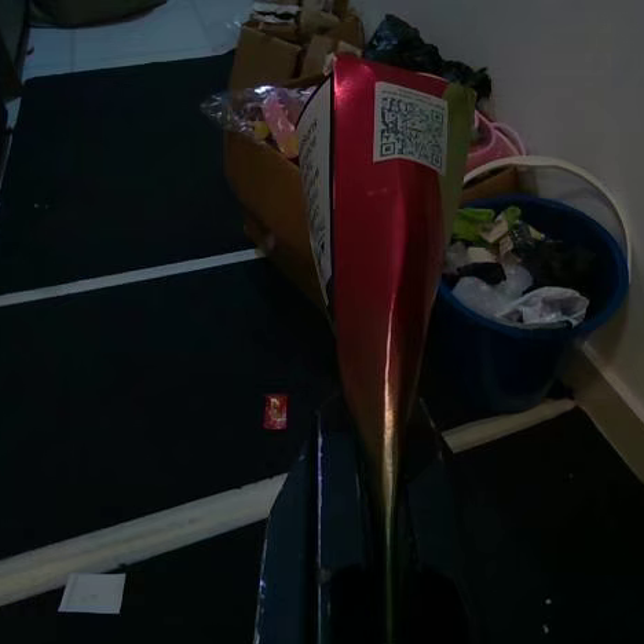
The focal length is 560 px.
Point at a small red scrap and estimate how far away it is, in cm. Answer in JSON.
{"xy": [275, 402], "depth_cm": 101.5}
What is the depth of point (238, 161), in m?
1.125
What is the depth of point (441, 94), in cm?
11.2
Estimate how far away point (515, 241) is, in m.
0.888
